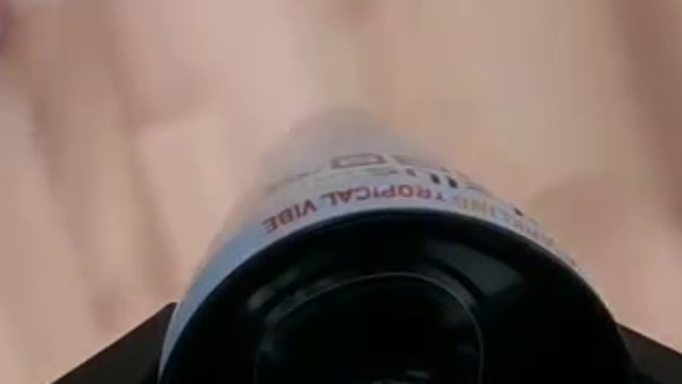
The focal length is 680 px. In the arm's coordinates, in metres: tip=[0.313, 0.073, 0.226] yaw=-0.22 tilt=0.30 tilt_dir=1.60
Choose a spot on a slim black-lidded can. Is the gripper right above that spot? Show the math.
Slim black-lidded can: at (391, 380)
Spot straight below the gripper: (382, 327)
Gap right in the picture ≈ 0.001 m
Gap up in the picture ≈ 0.002 m
Picture right, in the arm's axes = (cos(yaw), sin(yaw)) = (cos(-0.22), sin(-0.22)) = (0.976, -0.218)
Picture up, in the arm's axes = (-sin(yaw), cos(yaw)) = (0.218, 0.976)
Move = gap right * picture right + gap up * picture up = 0.001 * (0.976, -0.218) + 0.002 * (0.218, 0.976) = (0.001, 0.002) m
Target = tip + move = (0.313, 0.073) + (0.001, 0.002) = (0.314, 0.075) m
Length of the move = sqrt(0.001^2 + 0.002^2) = 0.002 m
Lined up (within 0.02 m)? 0.002 < 0.02, so yes
